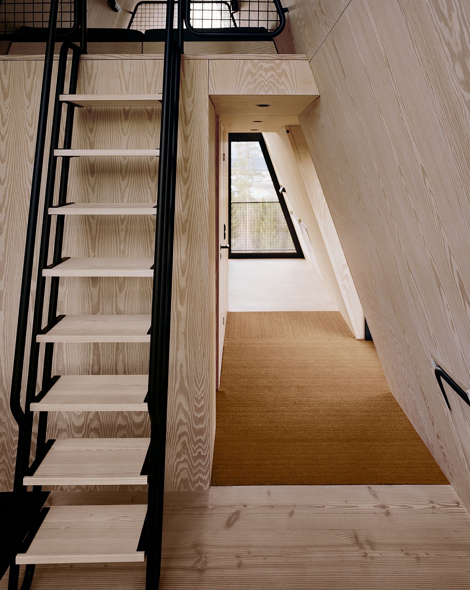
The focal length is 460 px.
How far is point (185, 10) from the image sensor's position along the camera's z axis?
2463 millimetres

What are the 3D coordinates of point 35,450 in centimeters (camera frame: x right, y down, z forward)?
(-109, 84, 254)

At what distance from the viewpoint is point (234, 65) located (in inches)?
91.0

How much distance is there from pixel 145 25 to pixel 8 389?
5.82 m

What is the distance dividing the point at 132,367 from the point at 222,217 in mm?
2203

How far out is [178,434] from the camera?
8.21 ft

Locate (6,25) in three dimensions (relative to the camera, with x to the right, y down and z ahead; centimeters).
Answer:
(-184, -218, 369)

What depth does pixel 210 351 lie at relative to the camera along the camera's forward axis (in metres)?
2.53

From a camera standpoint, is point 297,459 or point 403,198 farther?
point 297,459

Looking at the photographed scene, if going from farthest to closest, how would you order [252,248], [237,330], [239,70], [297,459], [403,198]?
[252,248]
[237,330]
[297,459]
[239,70]
[403,198]

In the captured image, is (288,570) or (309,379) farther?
(309,379)

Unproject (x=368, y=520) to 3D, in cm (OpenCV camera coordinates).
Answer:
(66, 111, 227)

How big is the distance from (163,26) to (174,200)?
17.8ft

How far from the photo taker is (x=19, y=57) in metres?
2.27

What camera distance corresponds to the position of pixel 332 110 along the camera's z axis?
7.20 ft

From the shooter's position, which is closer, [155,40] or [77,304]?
[77,304]

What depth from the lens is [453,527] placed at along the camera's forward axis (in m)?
2.21

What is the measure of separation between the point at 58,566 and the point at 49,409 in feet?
2.42

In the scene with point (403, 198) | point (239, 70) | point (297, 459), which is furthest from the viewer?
point (297, 459)

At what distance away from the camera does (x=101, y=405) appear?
76.0 inches

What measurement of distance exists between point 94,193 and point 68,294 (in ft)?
1.82

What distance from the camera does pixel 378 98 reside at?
155 cm

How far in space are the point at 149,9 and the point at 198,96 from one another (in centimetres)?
513
